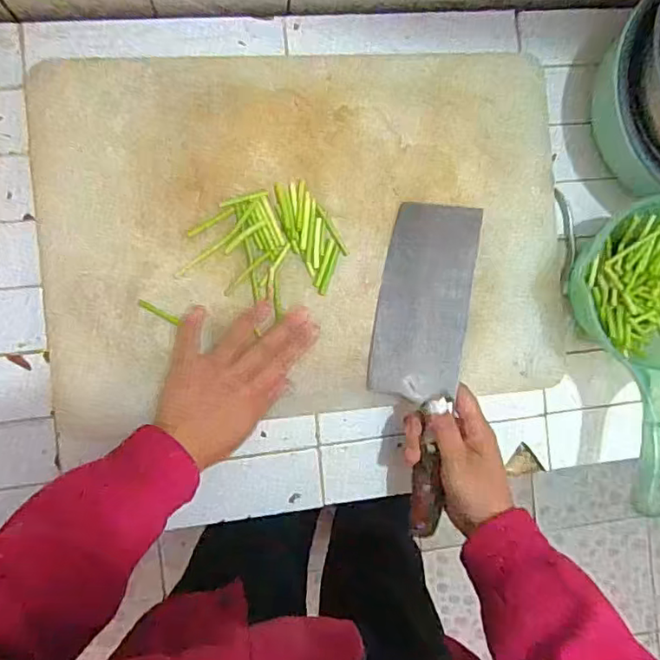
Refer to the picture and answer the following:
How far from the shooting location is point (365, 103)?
53.9 centimetres

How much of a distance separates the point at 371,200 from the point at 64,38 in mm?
319

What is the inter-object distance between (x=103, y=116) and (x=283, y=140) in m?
0.16

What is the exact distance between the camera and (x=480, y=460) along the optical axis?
0.48 m

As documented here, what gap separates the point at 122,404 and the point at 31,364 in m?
0.09

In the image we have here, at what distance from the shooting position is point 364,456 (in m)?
0.56

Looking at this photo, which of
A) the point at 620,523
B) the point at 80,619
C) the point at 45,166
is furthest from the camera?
the point at 620,523

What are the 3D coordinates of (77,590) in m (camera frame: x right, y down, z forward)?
(-0.173, 0.179, 0.397)

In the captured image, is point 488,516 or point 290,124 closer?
point 488,516

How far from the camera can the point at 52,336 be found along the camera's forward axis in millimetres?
514

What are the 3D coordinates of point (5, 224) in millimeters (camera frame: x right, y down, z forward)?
(-293, -96, 514)

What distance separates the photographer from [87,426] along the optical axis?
52.0 centimetres

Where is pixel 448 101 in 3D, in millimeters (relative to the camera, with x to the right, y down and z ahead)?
(116, -222, 541)

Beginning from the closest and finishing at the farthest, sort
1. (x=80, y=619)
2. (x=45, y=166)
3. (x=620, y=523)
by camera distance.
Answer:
(x=80, y=619)
(x=45, y=166)
(x=620, y=523)

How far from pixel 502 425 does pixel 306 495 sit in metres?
0.22

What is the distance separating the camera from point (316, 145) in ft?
1.75

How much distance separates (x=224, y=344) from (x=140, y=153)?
0.19 m

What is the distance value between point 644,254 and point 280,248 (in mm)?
353

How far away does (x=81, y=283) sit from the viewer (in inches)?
20.27

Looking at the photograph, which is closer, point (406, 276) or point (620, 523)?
point (406, 276)

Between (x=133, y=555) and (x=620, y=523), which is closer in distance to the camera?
(x=133, y=555)

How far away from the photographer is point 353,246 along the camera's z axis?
537 mm

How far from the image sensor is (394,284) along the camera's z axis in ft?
1.77
